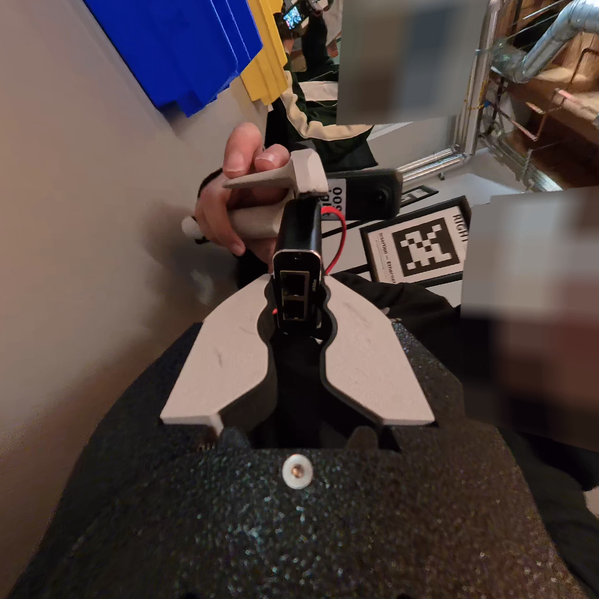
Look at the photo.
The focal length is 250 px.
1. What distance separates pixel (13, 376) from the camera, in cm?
~12.0 cm
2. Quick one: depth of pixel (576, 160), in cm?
~266.2 cm
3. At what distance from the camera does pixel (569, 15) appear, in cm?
~180.6 cm
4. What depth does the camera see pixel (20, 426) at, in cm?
~11.8 cm
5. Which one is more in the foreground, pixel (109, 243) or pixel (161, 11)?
Pixel (109, 243)
